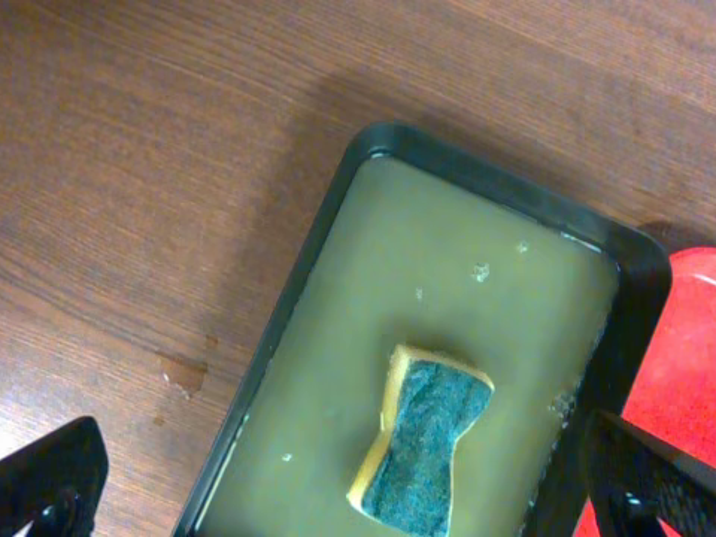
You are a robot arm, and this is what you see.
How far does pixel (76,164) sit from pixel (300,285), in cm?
15.3 cm.

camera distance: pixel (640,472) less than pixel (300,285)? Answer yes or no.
Yes.

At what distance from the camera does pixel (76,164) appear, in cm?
28.4 cm.

